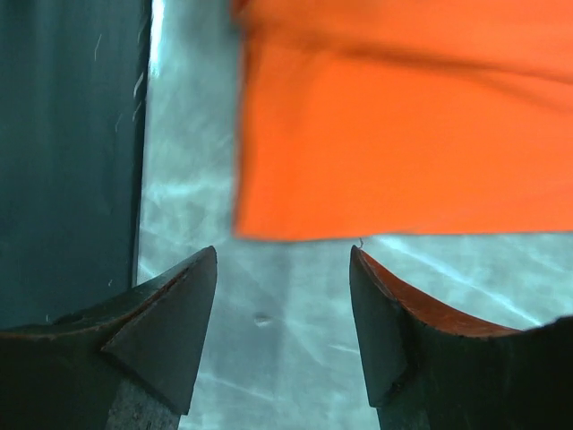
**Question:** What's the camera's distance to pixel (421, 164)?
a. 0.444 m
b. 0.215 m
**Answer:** b

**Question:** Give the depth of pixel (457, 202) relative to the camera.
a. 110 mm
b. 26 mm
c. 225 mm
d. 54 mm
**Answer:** c

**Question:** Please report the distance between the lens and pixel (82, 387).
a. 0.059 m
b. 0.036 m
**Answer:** a

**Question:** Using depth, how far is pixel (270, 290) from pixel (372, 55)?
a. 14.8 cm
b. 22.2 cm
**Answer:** a

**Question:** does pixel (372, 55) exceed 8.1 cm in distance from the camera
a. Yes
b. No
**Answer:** a

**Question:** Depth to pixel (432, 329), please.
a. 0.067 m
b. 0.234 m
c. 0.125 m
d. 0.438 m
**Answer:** a

